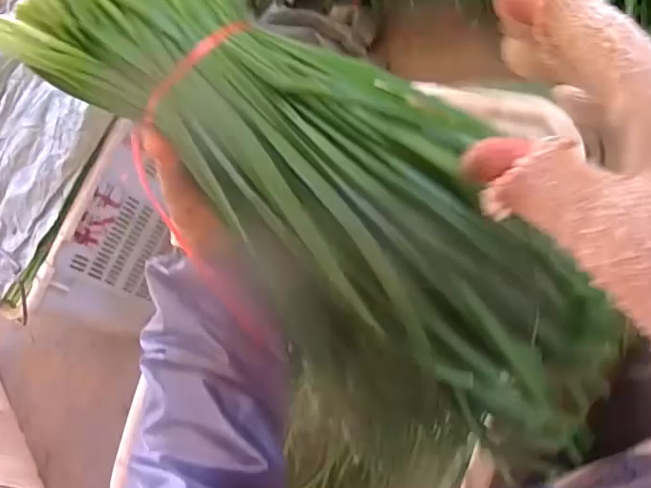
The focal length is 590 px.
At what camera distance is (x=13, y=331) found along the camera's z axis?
1.514 metres

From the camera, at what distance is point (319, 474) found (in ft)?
2.445

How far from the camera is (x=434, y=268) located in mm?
337

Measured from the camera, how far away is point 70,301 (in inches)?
57.01

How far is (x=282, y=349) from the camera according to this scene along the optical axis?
1.217 ft

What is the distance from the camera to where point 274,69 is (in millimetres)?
321

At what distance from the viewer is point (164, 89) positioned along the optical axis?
0.309 meters

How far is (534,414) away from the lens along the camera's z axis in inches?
13.83

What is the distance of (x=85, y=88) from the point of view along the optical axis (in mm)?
318
